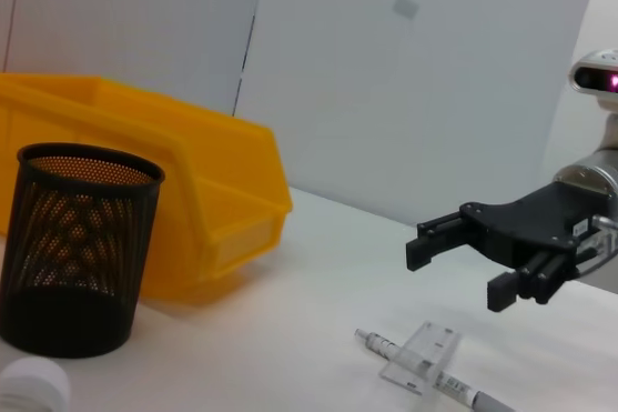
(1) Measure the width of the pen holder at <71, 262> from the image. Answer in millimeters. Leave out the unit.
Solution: 77
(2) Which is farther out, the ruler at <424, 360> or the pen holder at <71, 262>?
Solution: ruler
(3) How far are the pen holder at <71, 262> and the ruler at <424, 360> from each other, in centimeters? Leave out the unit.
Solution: 24.0
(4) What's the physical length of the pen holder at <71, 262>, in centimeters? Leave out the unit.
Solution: 12.9
